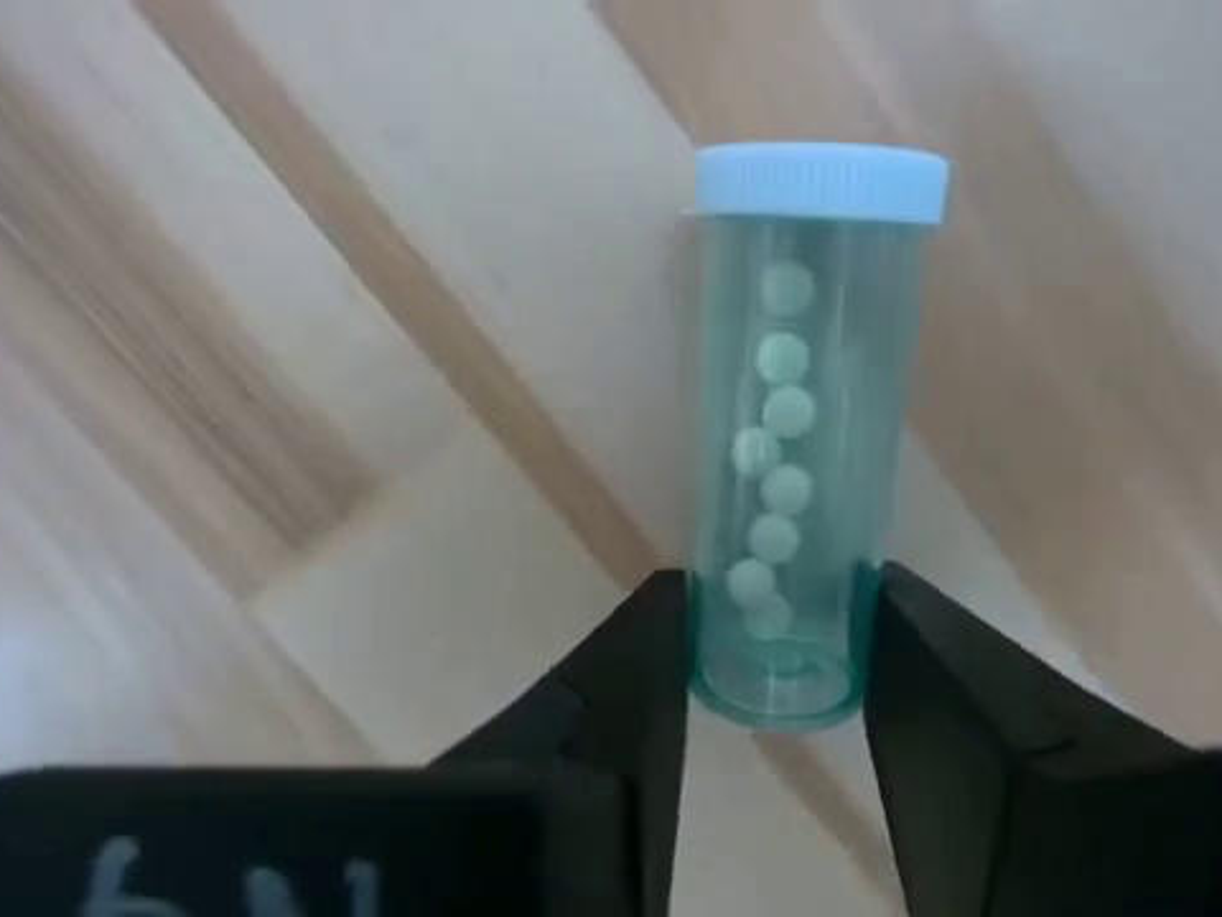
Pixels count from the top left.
What's the grasp width for the pale green medicine bottle at <818, 212>? No need to be exact.
Answer:
Around 0.02 m across.
what depth is the pale green medicine bottle at <818, 212> at
No need to be exact.
Answer:
Roughly 0.08 m from the viewpoint.
How long is the pale green medicine bottle at <818, 212>? No need to be exact.
Answer:
I'd guess 0.06 m.
